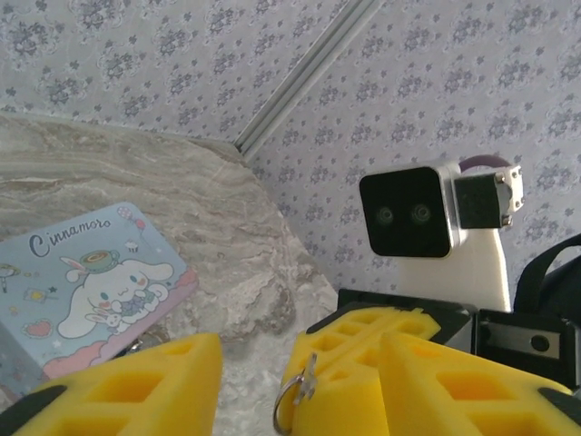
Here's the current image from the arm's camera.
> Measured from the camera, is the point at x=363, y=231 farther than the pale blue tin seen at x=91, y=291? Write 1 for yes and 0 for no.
1
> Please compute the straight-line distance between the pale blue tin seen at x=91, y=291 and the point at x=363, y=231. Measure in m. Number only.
0.558
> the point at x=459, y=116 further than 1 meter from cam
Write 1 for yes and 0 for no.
0
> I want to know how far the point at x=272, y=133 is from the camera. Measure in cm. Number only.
86.6
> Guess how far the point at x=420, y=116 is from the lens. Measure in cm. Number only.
68.3
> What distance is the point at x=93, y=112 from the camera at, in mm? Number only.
570
